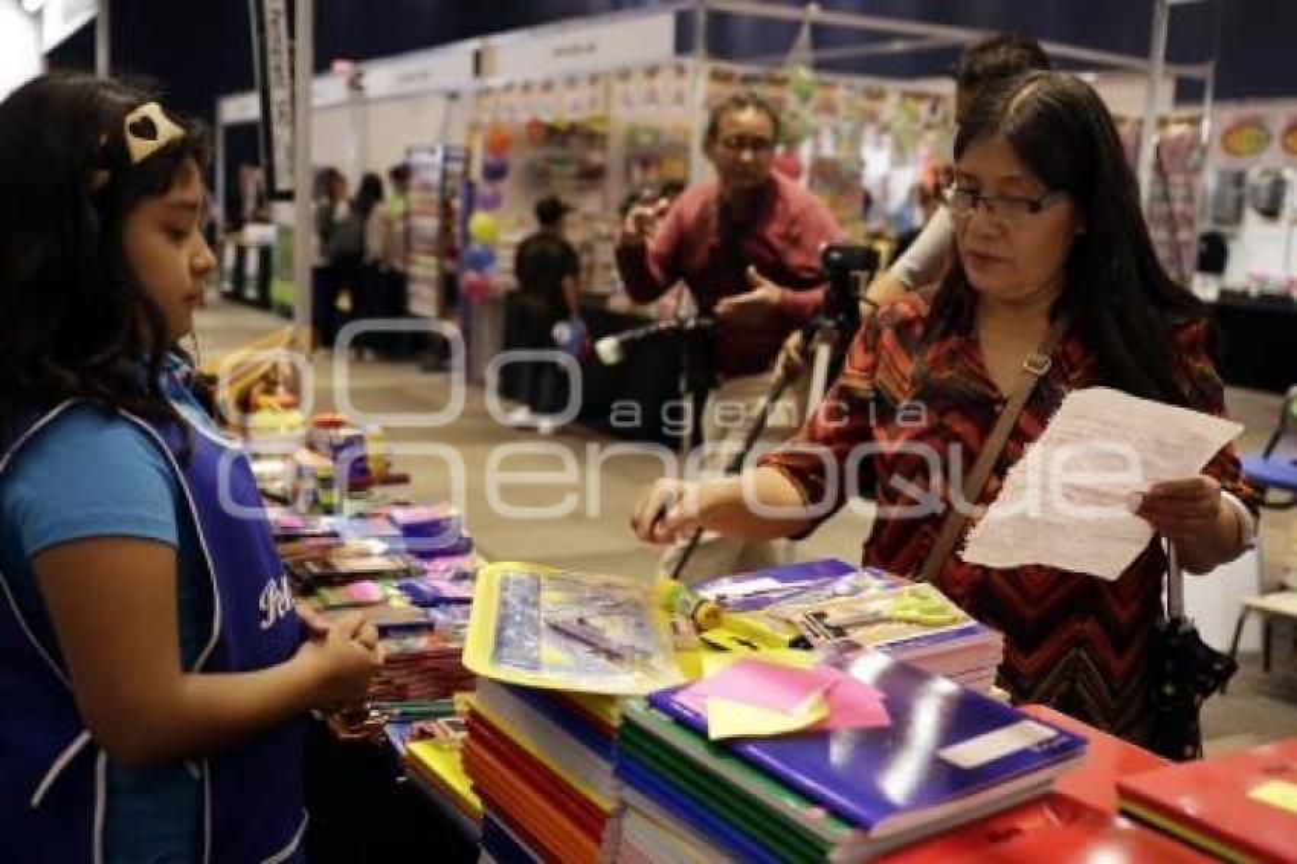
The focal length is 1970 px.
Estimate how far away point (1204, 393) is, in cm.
184.0
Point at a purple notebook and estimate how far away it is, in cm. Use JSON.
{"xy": [908, 750], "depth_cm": 132.4}
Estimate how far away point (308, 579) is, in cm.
227.2
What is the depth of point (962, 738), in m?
1.345
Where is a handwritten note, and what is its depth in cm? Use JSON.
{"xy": [1093, 483], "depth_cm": 170.7}
